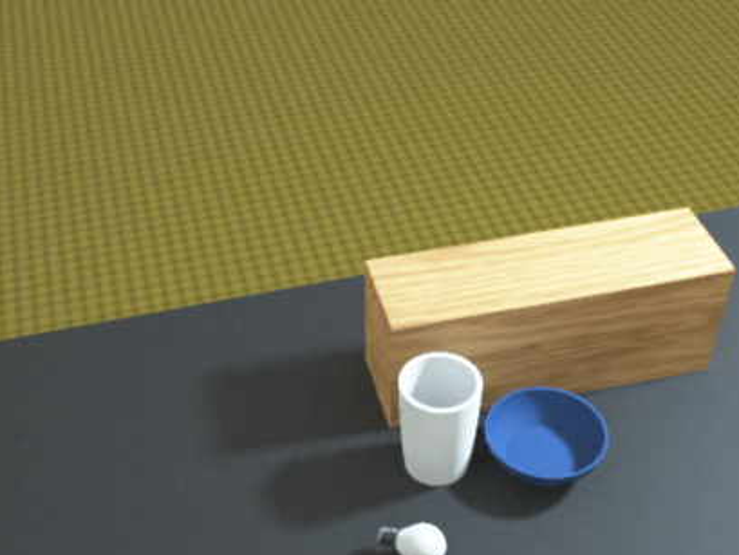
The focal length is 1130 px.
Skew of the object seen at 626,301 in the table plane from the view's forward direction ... 76°
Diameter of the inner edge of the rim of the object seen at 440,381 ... 4.7 centimetres
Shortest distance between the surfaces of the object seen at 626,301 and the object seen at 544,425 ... 1.1 centimetres
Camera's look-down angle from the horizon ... 40°
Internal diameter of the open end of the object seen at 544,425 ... 7.7 centimetres
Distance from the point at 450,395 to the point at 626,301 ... 13.3 centimetres
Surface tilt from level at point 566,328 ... 90°
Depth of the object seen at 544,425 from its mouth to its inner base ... 2.3 centimetres
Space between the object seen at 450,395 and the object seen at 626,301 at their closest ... 1.0 centimetres
